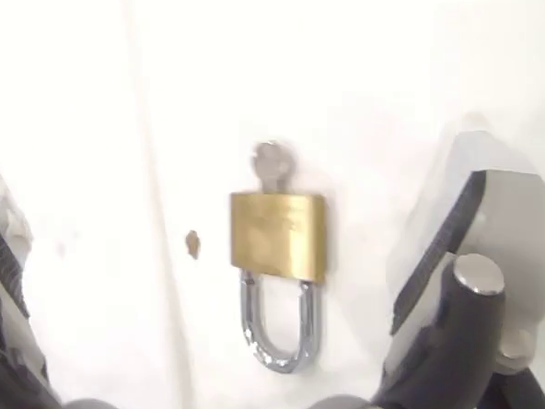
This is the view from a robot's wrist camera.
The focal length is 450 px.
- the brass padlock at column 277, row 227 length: 9.8cm.
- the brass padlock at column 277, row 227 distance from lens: 18.0cm.
